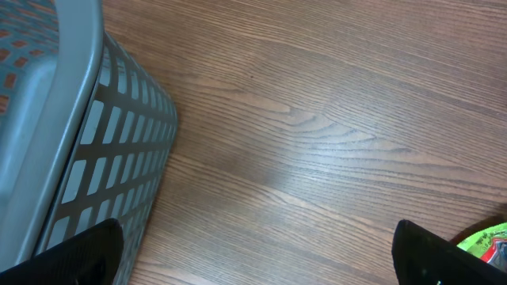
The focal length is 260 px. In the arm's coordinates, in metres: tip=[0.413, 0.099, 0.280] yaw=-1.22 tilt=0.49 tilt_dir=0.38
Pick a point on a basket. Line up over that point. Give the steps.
Basket: at (64, 68)
Spot straight below the gripper: (257, 173)
Offset right in the picture ≈ -0.098 m
Offset up in the picture ≈ 0.072 m
Picture right, in the arm's axes = (cos(yaw), sin(yaw)) = (cos(-1.22), sin(-1.22)) = (0.344, -0.939)
Picture up, in the arm's axes = (-sin(yaw), cos(yaw)) = (0.939, 0.344)
Move = offset right × picture right + offset up × picture up = -0.098 × (0.344, -0.939) + 0.072 × (0.939, 0.344) = (0.034, 0.117) m
New position = tip + move = (0.413, 0.099) + (0.034, 0.117) = (0.447, 0.216) m
Length of the move = √(0.034² + 0.117²) = 0.122 m
Already lined up (within 0.02 m)? 0.122 ≥ 0.02, so no
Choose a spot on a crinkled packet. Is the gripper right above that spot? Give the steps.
Crinkled packet: at (485, 244)
Spot straight below the gripper: (257, 173)
Offset right in the picture ≈ 0.325 m
Offset up in the picture ≈ -0.095 m
Picture right, in the arm's axes = (cos(yaw), sin(yaw)) = (cos(-1.22), sin(-1.22)) = (0.344, -0.939)
Picture up, in the arm's axes = (-sin(yaw), cos(yaw)) = (0.939, 0.344)
Move = offset right × picture right + offset up × picture up = 0.325 × (0.344, -0.939) + (-0.095) × (0.939, 0.344) = (0.023, -0.338) m
New position = tip + move = (0.413, 0.099) + (0.023, -0.338) = (0.436, -0.239) m
Length of the move = √(0.023² + (-0.338)²) = 0.339 m
Lined up (within 0.02 m)? 0.339 ≥ 0.02, so no
